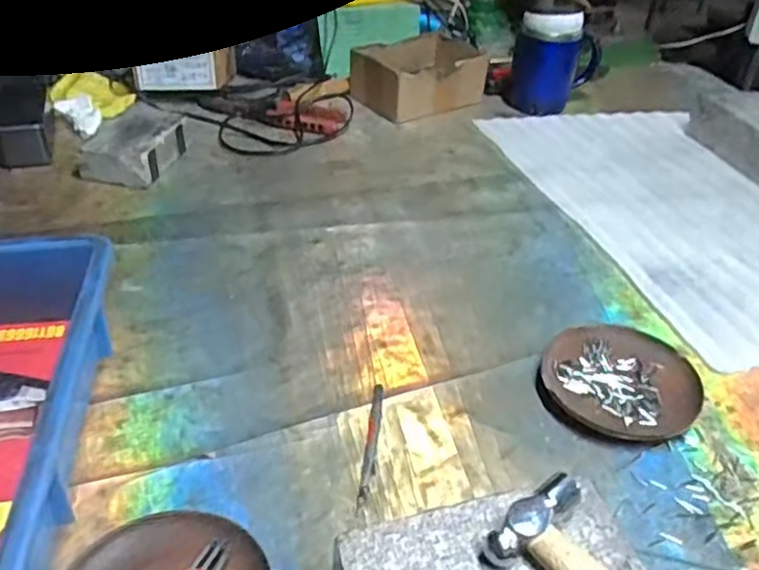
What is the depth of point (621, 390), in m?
0.507
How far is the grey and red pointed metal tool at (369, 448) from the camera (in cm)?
46.6
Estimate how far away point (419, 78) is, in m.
0.908
